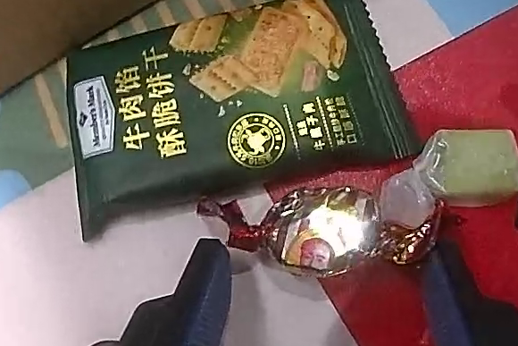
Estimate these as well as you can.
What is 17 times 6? 17 times 6 is 102.
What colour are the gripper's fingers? Dark blue and black
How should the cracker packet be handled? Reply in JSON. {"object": "cracker packet", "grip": "gentle", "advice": "Hold it lightly by the edge so the crackers don't break."}
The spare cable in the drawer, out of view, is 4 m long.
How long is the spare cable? 4 m
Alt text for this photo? A gripper reaches toward a shiny foil-wrapped candy beside a cracker packet and another wrapped candy.
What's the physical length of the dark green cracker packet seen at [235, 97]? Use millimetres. 85
